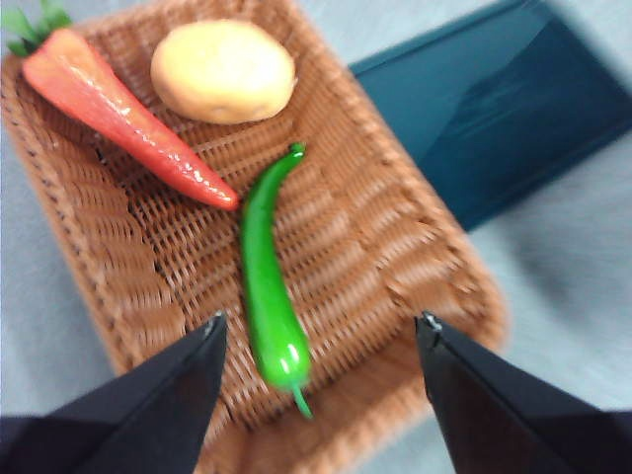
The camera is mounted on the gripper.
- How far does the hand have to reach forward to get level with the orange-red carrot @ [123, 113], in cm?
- 15.4 centimetres
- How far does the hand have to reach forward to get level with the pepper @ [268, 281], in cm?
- 12.2 centimetres
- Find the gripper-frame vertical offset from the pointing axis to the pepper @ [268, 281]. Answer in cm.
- down 4.5 centimetres
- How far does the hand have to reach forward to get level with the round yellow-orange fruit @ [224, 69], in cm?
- 17.6 centimetres
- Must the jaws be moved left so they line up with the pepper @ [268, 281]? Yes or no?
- yes
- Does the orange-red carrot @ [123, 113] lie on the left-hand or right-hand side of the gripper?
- left
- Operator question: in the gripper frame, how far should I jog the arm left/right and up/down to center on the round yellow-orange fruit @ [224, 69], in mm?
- left 60 millimetres; up 72 millimetres
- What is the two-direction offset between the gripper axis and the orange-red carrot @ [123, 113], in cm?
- left 11.5 centimetres; up 4.8 centimetres
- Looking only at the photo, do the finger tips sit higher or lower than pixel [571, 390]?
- higher
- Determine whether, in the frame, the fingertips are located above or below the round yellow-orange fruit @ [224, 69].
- below
